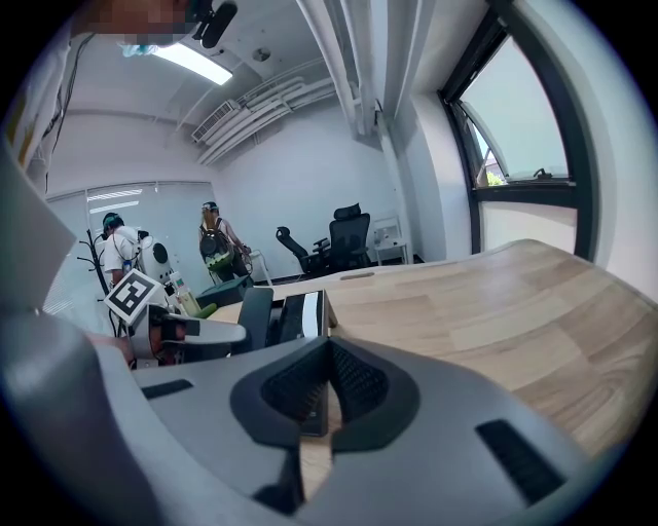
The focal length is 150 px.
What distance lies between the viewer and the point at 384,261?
7.344 ft

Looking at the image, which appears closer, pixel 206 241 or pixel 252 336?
pixel 252 336

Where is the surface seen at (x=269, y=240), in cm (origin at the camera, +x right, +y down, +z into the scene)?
(-103.7, -35.1, 265.1)

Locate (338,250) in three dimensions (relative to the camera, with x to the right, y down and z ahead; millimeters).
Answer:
(114, -115, 1693)

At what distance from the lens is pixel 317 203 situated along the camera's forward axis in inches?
88.77

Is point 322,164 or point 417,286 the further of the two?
point 322,164

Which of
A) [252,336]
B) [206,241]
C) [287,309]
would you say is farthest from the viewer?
[206,241]

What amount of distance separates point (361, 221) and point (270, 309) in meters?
1.498

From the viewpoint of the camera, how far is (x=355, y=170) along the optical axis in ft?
6.477

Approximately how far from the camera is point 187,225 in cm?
198.9

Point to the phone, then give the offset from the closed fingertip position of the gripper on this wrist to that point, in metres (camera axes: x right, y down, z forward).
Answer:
(295,313), offset (-0.042, 0.026, 0.115)

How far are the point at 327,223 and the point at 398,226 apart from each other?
1.022 metres

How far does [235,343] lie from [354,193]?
7.330 feet

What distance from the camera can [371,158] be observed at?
6.135 feet

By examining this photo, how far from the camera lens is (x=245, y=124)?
5.466 feet

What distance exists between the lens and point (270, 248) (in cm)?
269.6

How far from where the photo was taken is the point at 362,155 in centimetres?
188.5

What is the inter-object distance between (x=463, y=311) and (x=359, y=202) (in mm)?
2106
